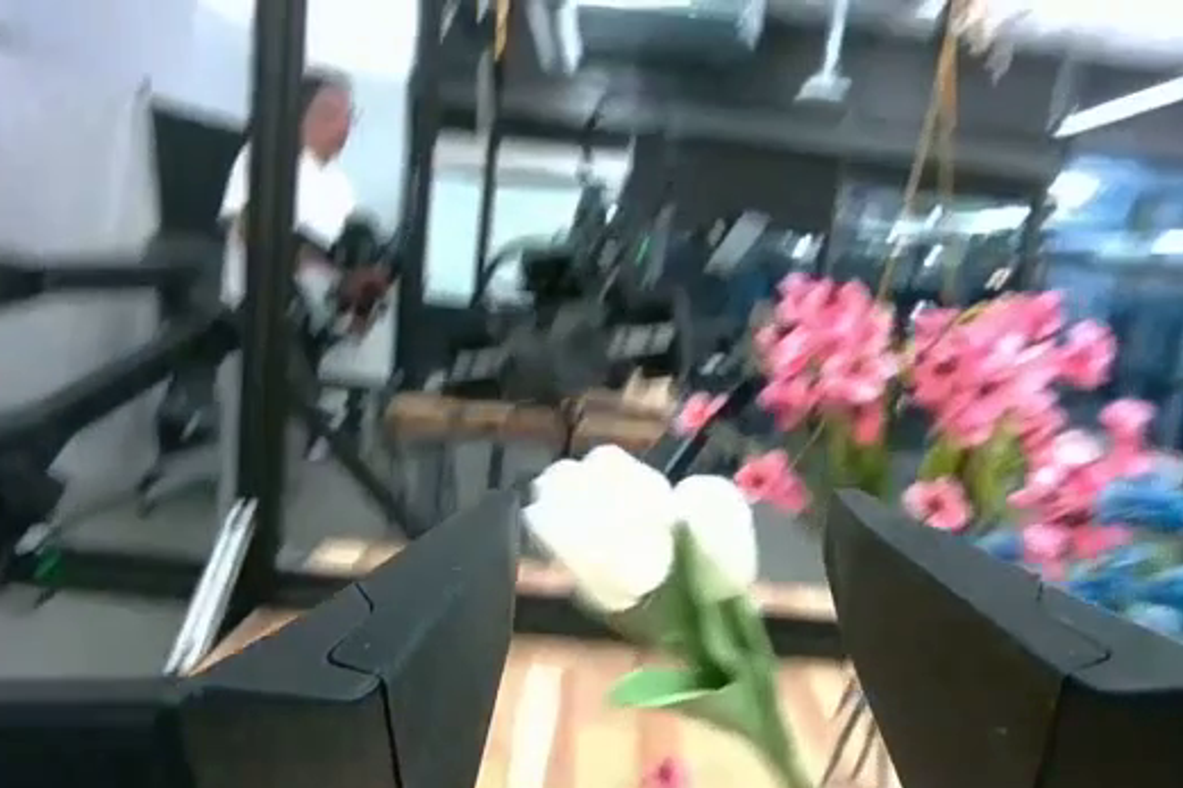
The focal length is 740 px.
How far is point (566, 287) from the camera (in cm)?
53.4
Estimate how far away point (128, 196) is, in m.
3.074
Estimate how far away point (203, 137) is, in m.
3.258
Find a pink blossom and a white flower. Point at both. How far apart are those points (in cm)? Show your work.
Pink blossom: at (934, 500), depth ≈ 38.2 cm
White flower: at (607, 509), depth ≈ 20.8 cm
Difference across the image ≈ 16.8 cm
Depth difference = 38.2 - 20.8 = 17.4 cm
Straight-line distance = sqrt(difference across the image^2 + depth difference^2) = sqrt(16.8^2 + 17.4^2) = 24.2 cm
